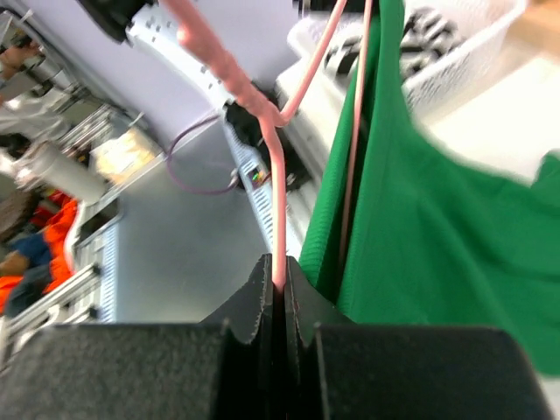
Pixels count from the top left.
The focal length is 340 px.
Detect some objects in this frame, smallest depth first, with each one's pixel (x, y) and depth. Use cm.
1. white plastic basket: [485, 24]; 50.5 cm
2. black and white cloth: [428, 36]; 51.0 cm
3. white bottle: [45, 160]; 81.9 cm
4. black smartphone: [111, 210]; 85.8 cm
5. orange cloth: [57, 228]; 106.1 cm

